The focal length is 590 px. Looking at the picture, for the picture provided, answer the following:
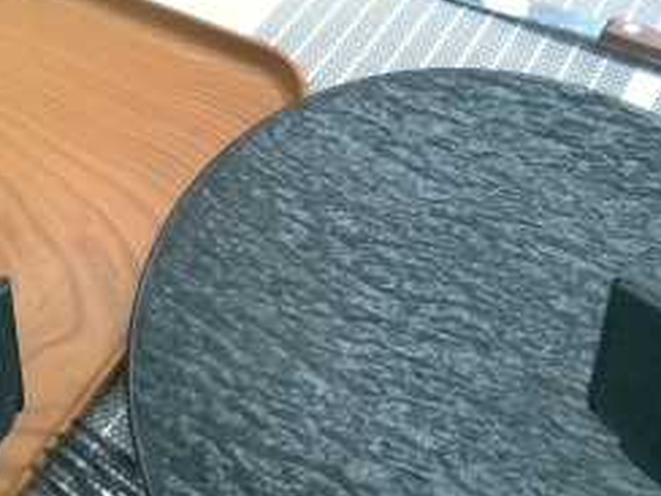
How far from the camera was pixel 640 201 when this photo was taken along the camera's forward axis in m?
0.20

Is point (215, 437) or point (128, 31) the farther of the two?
point (128, 31)

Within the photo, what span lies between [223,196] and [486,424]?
0.10 metres

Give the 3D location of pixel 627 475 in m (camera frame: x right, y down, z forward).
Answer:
(0.077, 0.060, 0.166)

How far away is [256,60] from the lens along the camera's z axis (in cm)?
24.7

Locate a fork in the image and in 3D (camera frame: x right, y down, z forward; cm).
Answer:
[98, 494], at (-6.8, 7.2, 16.2)

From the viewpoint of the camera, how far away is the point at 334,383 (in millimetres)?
171

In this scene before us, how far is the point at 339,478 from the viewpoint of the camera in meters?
0.16

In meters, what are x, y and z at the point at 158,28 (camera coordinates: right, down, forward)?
(-0.078, -0.100, 0.261)

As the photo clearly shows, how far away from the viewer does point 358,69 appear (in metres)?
0.26

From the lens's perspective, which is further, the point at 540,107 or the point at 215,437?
the point at 540,107

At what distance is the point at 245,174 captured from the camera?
197 millimetres

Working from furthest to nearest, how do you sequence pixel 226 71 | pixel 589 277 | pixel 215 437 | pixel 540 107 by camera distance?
pixel 226 71 → pixel 540 107 → pixel 589 277 → pixel 215 437

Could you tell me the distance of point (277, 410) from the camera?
164mm

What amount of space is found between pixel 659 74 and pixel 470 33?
0.251ft

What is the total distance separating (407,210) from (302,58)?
0.325ft

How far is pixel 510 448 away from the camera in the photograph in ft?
0.55

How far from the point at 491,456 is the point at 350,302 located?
0.06 m
